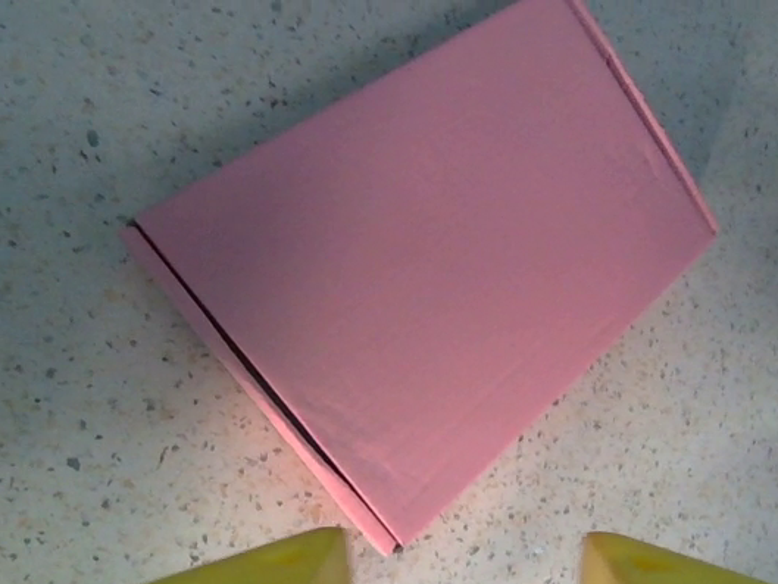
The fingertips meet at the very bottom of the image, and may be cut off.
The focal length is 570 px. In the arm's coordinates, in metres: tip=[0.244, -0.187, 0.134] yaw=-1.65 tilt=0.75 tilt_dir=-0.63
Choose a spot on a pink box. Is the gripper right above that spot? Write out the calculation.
Pink box: at (406, 271)
Spot straight below the gripper: (331, 500)
Error right in the image ≈ 0.021 m
Error up in the image ≈ 0.076 m
Image right, in the arm's axes = (cos(yaw), sin(yaw)) = (cos(-1.65), sin(-1.65)) = (-0.079, -0.997)
Image up, in the arm's axes = (-sin(yaw), cos(yaw)) = (0.997, -0.079)
Move = error right × image right + error up × image up = 0.021 × (-0.079, -0.997) + 0.076 × (0.997, -0.079) = (0.074, -0.027) m
Goal = tip + move = (0.244, -0.187) + (0.074, -0.027) = (0.318, -0.214) m
Length of the move = √(0.074² + (-0.027)²) = 0.079 m
Lined up (within 0.02 m)? 0.079 ≥ 0.02, so no
